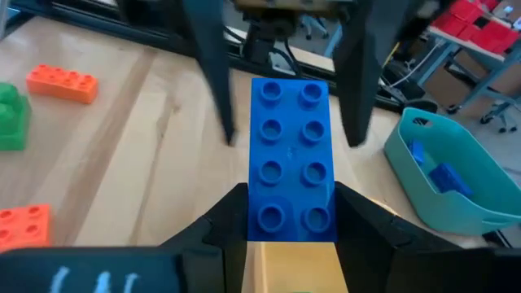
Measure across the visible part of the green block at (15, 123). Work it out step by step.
Actual span: about 6.1 cm
Endpoints: (15, 87), (15, 150)
Span in pixels = 150 - 87 = 63 px
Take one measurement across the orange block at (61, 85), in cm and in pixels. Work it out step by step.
Actual span: about 3.4 cm
Endpoints: (59, 97), (64, 70)
Span in pixels = sqrt((64 - 59)^2 + (97 - 70)^2) = 27 px
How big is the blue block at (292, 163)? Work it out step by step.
Actual span: about 5.6 cm
Endpoints: (292, 240), (294, 80)
Span in pixels = sqrt((294 - 292)^2 + (240 - 80)^2) = 160 px
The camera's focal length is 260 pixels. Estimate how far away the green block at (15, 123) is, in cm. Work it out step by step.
Depth = focal length * actual span / span in pixels = 260 * 6.1 / 63 = 25.2 cm
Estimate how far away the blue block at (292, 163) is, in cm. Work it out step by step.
Depth = focal length * actual span / span in pixels = 260 * 5.6 / 160 = 9.1 cm
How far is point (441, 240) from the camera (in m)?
0.060
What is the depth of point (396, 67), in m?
2.906
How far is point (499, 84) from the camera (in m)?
2.699
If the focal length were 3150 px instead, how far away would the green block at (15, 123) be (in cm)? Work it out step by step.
Depth = focal length * actual span / span in pixels = 3150 * 6.1 / 63 = 305.0 cm
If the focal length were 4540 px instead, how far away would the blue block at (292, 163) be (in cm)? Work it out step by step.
Depth = focal length * actual span / span in pixels = 4540 * 5.6 / 160 = 158.9 cm
